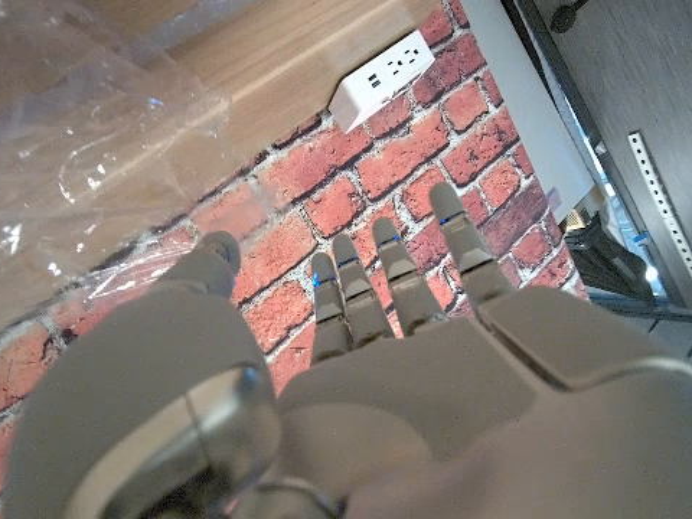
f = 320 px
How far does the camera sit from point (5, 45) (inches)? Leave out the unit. 5
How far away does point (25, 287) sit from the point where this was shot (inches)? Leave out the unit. 12
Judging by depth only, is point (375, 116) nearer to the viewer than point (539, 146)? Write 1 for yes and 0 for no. 1
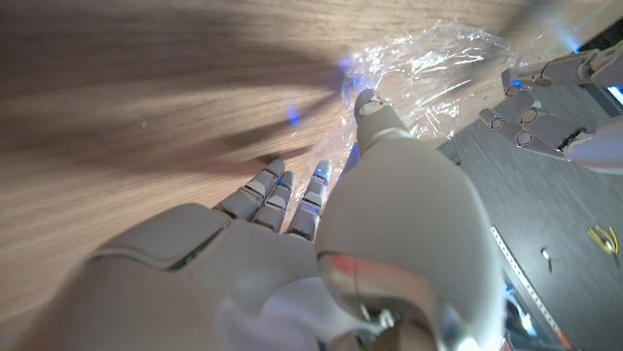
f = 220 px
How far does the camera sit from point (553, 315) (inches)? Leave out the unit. 58
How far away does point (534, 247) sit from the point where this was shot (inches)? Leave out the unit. 59
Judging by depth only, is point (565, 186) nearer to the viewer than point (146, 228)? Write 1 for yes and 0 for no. 0
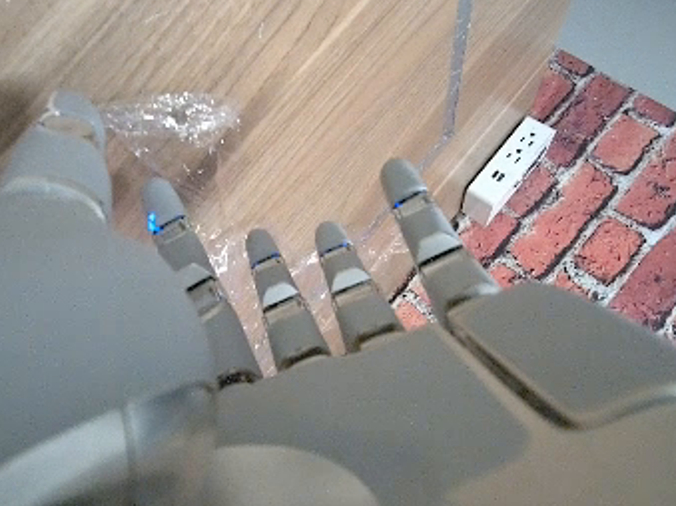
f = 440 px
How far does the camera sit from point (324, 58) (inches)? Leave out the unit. 10
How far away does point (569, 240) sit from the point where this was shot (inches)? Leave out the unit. 29
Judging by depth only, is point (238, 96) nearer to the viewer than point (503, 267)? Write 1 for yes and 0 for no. 1
